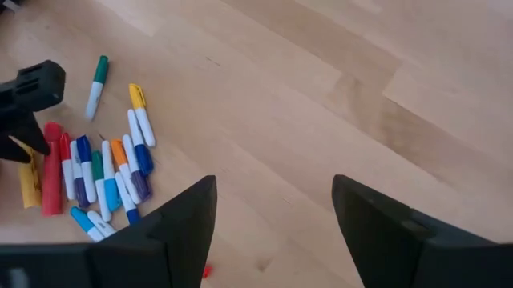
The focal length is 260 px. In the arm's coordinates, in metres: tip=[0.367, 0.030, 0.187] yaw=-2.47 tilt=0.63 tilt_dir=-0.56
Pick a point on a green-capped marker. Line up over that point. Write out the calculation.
Green-capped marker: at (97, 155)
Going straight down, the gripper lands at: (306, 197)
Offset right in the image ≈ -0.253 m
Offset up in the image ≈ 0.051 m
Image right, in the arm's axes = (cos(yaw), sin(yaw)) = (cos(-2.47), sin(-2.47)) = (-0.783, -0.622)
Image up, in the arm's axes = (-sin(yaw), cos(yaw)) = (0.622, -0.783)
Move = offset right × image right + offset up × image up = -0.253 × (-0.783, -0.622) + 0.051 × (0.622, -0.783) = (0.230, 0.117) m
New position = tip + move = (0.367, 0.030) + (0.230, 0.117) = (0.597, 0.147) m
Length of the move = √(0.230² + 0.117²) = 0.258 m
Lined up already (within 0.02 m)? 0.258 ≥ 0.02, so no
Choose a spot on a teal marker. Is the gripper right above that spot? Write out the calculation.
Teal marker: at (102, 68)
Going straight down, the gripper lands at: (306, 197)
Offset right in the image ≈ -0.258 m
Offset up in the image ≈ 0.168 m
Image right, in the arm's axes = (cos(yaw), sin(yaw)) = (cos(-2.47), sin(-2.47)) = (-0.783, -0.622)
Image up, in the arm's axes = (-sin(yaw), cos(yaw)) = (0.622, -0.783)
Move = offset right × image right + offset up × image up = -0.258 × (-0.783, -0.622) + 0.168 × (0.622, -0.783) = (0.307, 0.029) m
New position = tip + move = (0.367, 0.030) + (0.307, 0.029) = (0.674, 0.059) m
Length of the move = √(0.307² + 0.029²) = 0.308 m
Lined up (within 0.02 m)? 0.308 ≥ 0.02, so no
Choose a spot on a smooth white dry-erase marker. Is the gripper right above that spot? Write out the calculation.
Smooth white dry-erase marker: at (136, 90)
Going straight down, the gripper lands at: (306, 197)
Offset right in the image ≈ -0.206 m
Offset up in the image ≈ 0.133 m
Image right, in the arm's axes = (cos(yaw), sin(yaw)) = (cos(-2.47), sin(-2.47)) = (-0.783, -0.622)
Image up, in the arm's axes = (-sin(yaw), cos(yaw)) = (0.622, -0.783)
Move = offset right × image right + offset up × image up = -0.206 × (-0.783, -0.622) + 0.133 × (0.622, -0.783) = (0.244, 0.024) m
New position = tip + move = (0.367, 0.030) + (0.244, 0.024) = (0.611, 0.054) m
Length of the move = √(0.244² + 0.024²) = 0.245 m
Lined up (within 0.02 m)? 0.245 ≥ 0.02, so no
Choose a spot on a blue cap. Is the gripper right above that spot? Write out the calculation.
Blue cap: at (82, 141)
Going straight down, the gripper lands at: (306, 197)
Offset right in the image ≈ -0.274 m
Offset up in the image ≈ 0.070 m
Image right, in the arm's axes = (cos(yaw), sin(yaw)) = (cos(-2.47), sin(-2.47)) = (-0.783, -0.622)
Image up, in the arm's axes = (-sin(yaw), cos(yaw)) = (0.622, -0.783)
Move = offset right × image right + offset up × image up = -0.274 × (-0.783, -0.622) + 0.070 × (0.622, -0.783) = (0.258, 0.116) m
New position = tip + move = (0.367, 0.030) + (0.258, 0.116) = (0.625, 0.146) m
Length of the move = √(0.258² + 0.116²) = 0.283 m
Lined up (within 0.02 m)? 0.283 ≥ 0.02, so no
